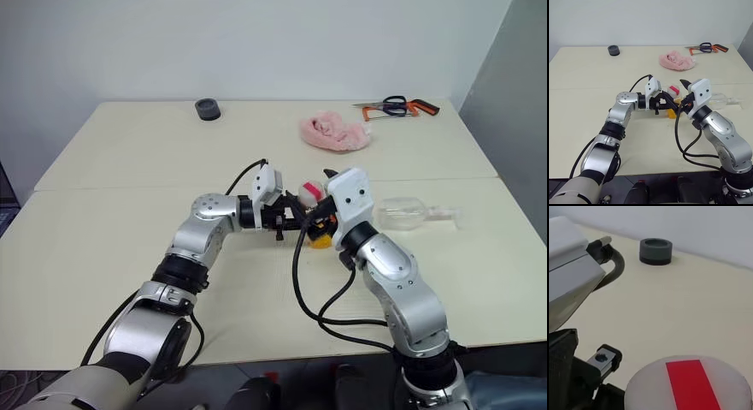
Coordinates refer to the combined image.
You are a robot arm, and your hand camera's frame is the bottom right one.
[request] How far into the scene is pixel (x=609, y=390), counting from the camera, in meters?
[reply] 0.168 meters
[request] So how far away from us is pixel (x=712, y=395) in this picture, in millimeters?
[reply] 101 millimeters
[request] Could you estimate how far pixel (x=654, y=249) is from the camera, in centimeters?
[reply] 63.9 centimeters
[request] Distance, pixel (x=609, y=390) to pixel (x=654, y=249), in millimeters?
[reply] 495 millimeters
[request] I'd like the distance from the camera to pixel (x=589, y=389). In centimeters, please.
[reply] 16.4 centimeters
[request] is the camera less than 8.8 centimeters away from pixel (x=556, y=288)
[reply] no
